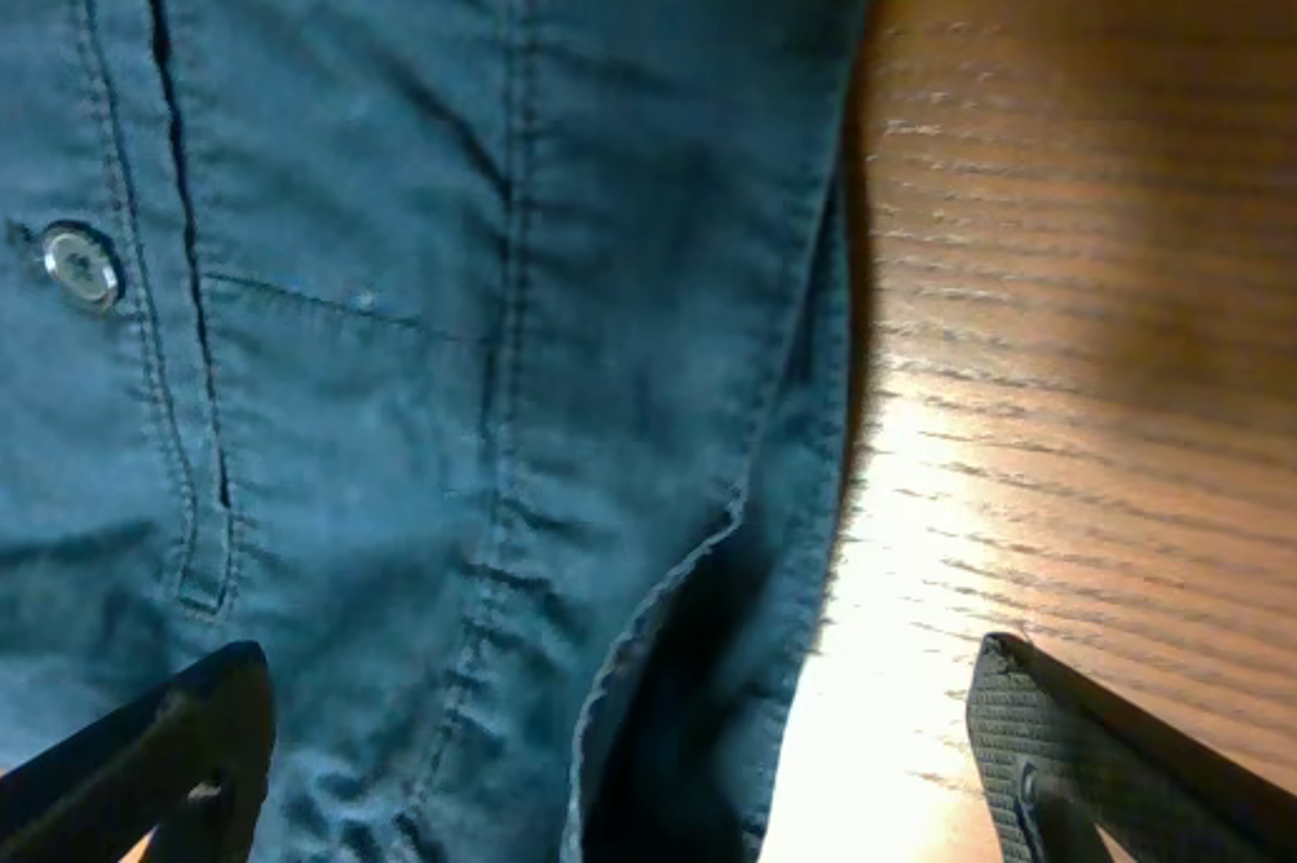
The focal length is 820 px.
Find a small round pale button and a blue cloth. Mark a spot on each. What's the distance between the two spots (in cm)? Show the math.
Small round pale button: at (79, 262), depth: about 15.6 cm
Blue cloth: at (425, 445), depth: about 14.5 cm
Gap across the image: about 7.8 cm
Depth gap = 15.6 - 14.5 = 1.1 cm
Total distance = sqrt(gap across the image^2 + depth gap^2) = sqrt(7.8^2 + 1.1^2) = 7.9 cm
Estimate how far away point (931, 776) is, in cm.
15.1
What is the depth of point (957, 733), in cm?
14.6
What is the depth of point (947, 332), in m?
0.12
